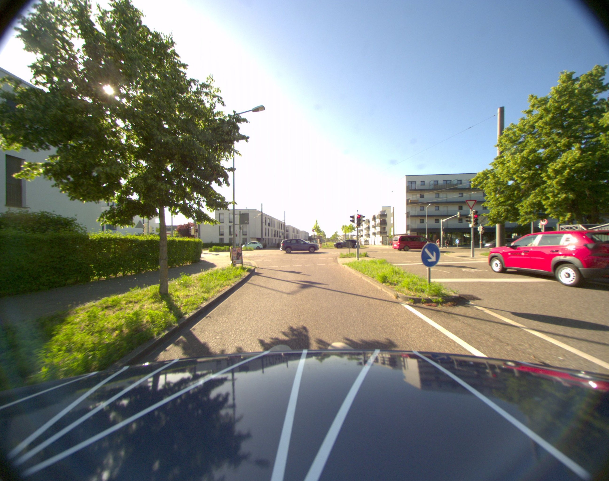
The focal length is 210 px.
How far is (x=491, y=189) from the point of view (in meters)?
15.1

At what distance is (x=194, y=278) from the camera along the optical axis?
9.05 metres

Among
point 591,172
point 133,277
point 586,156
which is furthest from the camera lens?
point 591,172

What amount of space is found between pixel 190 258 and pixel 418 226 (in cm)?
4880

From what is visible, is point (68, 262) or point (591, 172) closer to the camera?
point (68, 262)

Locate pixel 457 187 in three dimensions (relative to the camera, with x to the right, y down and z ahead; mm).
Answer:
(32748, -11893, 46229)

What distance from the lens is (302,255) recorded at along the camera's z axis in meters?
22.5

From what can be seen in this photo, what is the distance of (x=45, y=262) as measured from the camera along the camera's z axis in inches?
236

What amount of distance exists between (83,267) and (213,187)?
5.60 meters

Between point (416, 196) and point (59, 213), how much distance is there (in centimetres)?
5450

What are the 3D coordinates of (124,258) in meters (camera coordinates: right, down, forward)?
(-7.01, 0.60, 8.28)

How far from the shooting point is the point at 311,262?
1473cm

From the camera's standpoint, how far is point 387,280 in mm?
6604

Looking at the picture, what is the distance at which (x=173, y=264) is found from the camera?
1117 cm

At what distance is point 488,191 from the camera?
15989mm

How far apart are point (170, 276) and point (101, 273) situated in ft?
7.35

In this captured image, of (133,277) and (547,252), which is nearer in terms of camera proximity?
(547,252)

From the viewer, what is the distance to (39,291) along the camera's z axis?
5.94 meters

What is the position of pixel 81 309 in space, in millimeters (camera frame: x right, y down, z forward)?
(-5136, 1531, 4909)

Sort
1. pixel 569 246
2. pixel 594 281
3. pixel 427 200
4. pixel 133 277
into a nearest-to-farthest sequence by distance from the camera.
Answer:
pixel 594 281, pixel 569 246, pixel 133 277, pixel 427 200

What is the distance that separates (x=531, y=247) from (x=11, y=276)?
14875mm

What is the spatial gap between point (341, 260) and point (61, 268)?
13.4m

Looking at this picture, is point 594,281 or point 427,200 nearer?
point 594,281
